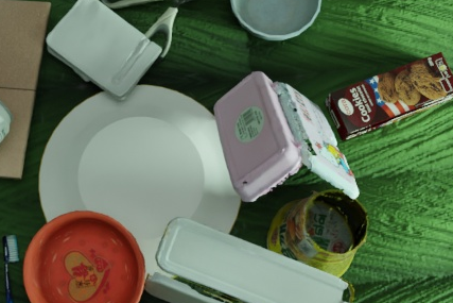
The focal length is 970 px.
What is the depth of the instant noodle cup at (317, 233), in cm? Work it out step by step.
Edges: (278, 211), (362, 244)
Physical size ≈ 9.6 cm
Apparent size = √((362 − 278)² + (244 − 211)²) = 90 px
Depth = focal length × physical size ÷ apparent size = 970 × 9.6 ÷ 90 = 103.5 cm
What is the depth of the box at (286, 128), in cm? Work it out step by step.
Edges: (217, 101), (358, 195)
Physical size ≈ 18.1 cm
Apparent size = √((358 − 217)² + (195 − 101)²) = 169 px
Depth = focal length × physical size ÷ apparent size = 970 × 18.1 ÷ 169 = 103.9 cm
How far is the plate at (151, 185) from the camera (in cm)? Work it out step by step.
Edges: (39, 198), (240, 198)
Physical size ≈ 22.5 cm
Apparent size = 240 − 39 = 201 px
Depth = focal length × physical size ÷ apparent size = 970 × 22.5 ÷ 201 = 108.6 cm
